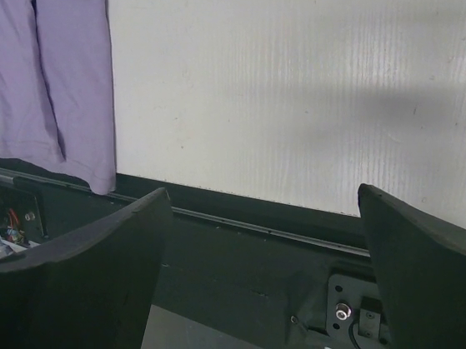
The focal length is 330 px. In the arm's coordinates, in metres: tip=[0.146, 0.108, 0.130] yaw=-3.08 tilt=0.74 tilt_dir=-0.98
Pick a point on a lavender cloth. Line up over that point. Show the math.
Lavender cloth: pixel (65, 103)
Spot straight below the gripper: (330, 140)
Gap right in the picture ≈ -0.314 m
Gap up in the picture ≈ 0.017 m
Picture right, in the arm's axes = (cos(yaw), sin(yaw)) = (cos(-3.08), sin(-3.08)) = (-0.998, -0.062)
Picture up, in the arm's axes = (-sin(yaw), cos(yaw)) = (0.062, -0.998)
Move = gap right × picture right + gap up × picture up = -0.314 × (-0.998, -0.062) + 0.017 × (0.062, -0.998) = (0.314, 0.003) m
New position = tip + move = (0.146, 0.108) + (0.314, 0.003) = (0.460, 0.111) m
Length of the move = √(0.314² + 0.003²) = 0.314 m
Lined up before the move (within 0.02 m)? 0.314 ≥ 0.02, so no
